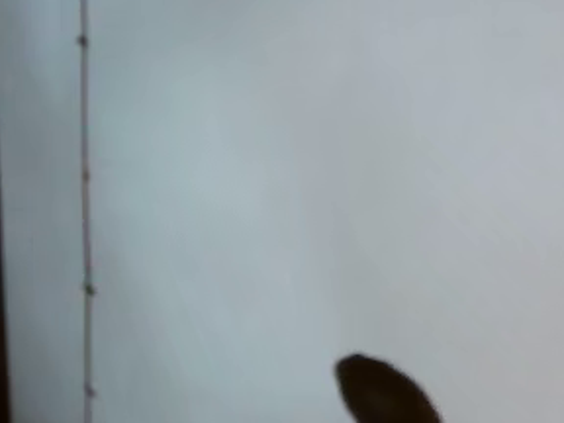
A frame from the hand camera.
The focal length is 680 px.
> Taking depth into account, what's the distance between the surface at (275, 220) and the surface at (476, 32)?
6.0cm
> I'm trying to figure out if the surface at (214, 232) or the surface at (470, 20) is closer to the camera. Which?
the surface at (470, 20)
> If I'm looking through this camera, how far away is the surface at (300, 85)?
13.4cm
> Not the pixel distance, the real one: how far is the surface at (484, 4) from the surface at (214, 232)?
8.3cm
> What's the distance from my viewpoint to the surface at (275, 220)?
14.6cm
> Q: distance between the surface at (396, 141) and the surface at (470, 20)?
2.5cm
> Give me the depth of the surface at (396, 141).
12.0cm
